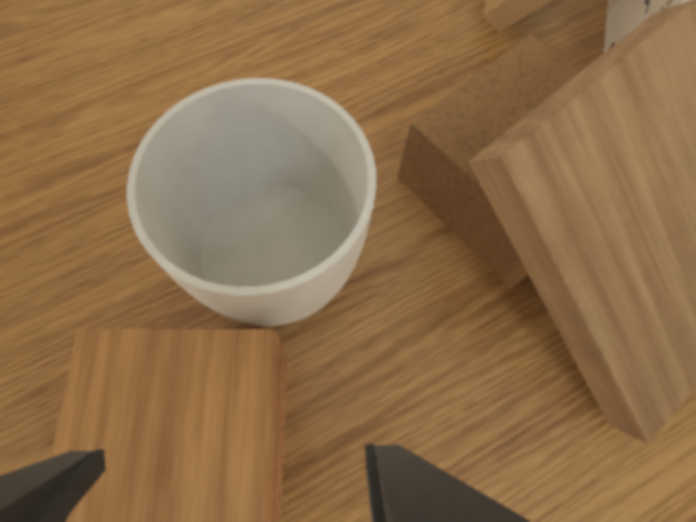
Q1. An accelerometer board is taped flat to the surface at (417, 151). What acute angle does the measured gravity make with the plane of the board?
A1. 0 deg.

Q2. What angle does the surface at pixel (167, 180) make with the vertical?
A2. 2 deg.

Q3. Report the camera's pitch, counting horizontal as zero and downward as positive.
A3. 69 deg.

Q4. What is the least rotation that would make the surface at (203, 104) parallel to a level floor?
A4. 89 deg.

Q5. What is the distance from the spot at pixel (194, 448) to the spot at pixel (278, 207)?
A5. 11.7cm.

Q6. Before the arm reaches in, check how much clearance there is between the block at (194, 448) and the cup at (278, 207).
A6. 0.6cm.

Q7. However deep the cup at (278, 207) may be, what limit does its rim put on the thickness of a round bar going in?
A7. 7.9cm.

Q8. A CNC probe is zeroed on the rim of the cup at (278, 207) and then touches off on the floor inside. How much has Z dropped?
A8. 6.6cm.

